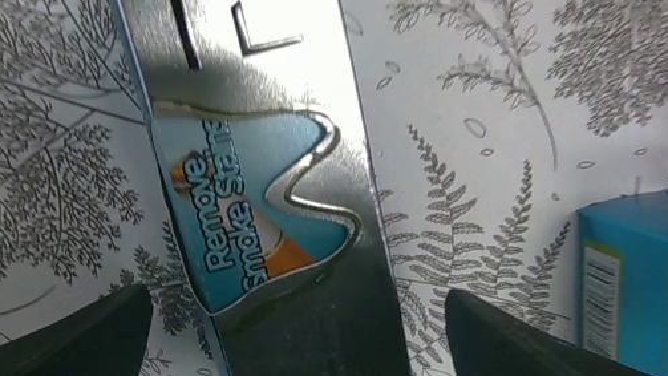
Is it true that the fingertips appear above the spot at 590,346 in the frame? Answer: Yes.
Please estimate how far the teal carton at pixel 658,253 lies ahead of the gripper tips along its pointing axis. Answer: 1.1 cm.
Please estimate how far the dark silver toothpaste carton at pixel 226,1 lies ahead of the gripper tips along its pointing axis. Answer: 2.5 cm.
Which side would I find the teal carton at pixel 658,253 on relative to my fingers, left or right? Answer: Right.
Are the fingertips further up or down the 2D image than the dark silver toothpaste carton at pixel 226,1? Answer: Down.
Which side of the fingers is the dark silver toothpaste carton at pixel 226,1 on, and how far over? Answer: Left by 1.4 cm.
